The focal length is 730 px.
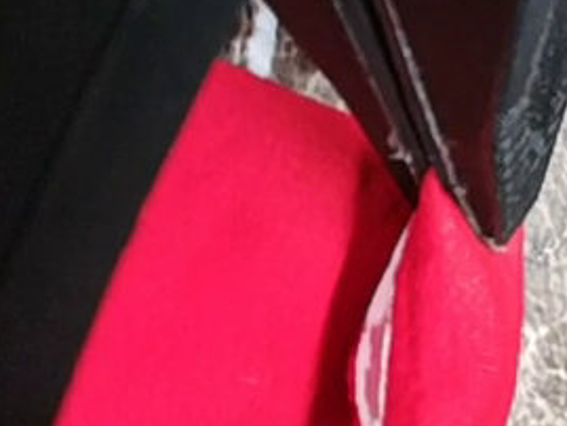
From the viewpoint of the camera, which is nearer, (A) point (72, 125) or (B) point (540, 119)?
(A) point (72, 125)

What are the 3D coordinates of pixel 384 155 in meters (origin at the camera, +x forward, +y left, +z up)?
(0.097, -0.014, 0.008)

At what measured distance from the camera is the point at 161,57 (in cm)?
2.9

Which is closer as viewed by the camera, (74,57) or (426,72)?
(74,57)

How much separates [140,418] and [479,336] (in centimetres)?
4.9

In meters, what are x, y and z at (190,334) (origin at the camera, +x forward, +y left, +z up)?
(0.105, 0.014, -0.018)

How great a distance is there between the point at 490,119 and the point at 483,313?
29 millimetres

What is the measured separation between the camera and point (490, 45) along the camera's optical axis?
64mm

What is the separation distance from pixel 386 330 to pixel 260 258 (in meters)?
0.023

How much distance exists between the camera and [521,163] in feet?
0.297

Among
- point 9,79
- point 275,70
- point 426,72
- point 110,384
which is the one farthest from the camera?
point 275,70

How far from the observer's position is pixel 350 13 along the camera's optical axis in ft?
0.245

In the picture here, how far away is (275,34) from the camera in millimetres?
126

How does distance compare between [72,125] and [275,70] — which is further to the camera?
[275,70]

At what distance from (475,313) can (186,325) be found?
0.041 meters

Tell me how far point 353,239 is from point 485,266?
0.075ft

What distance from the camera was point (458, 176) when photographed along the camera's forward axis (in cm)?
9.1

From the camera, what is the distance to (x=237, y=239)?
108mm

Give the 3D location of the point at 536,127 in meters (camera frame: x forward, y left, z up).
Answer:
(0.088, -0.032, 0.011)

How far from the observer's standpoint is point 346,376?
0.350ft

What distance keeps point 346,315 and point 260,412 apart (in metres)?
0.020

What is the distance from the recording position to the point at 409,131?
0.092m

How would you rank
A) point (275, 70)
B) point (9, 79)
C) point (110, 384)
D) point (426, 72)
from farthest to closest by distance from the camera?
point (275, 70)
point (110, 384)
point (426, 72)
point (9, 79)
